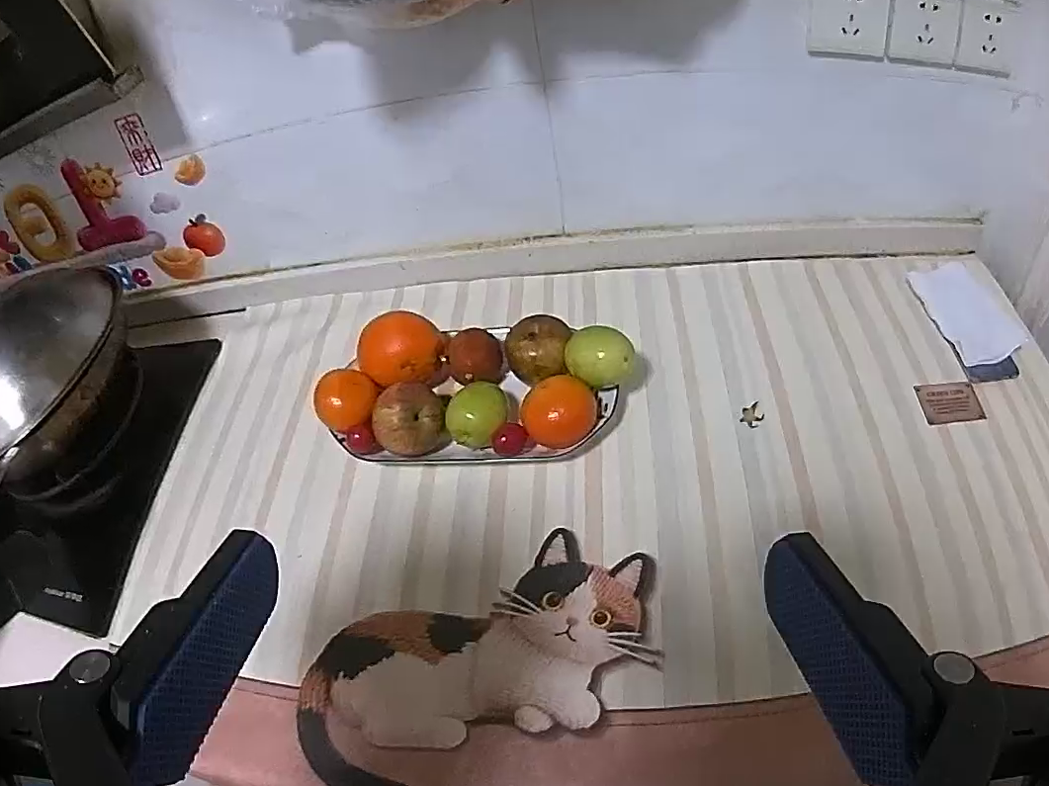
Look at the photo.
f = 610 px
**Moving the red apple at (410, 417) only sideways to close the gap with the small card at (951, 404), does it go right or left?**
Right.

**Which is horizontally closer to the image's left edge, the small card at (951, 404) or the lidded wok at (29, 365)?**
The lidded wok.

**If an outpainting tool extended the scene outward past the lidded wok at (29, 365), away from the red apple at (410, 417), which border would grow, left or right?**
Left.

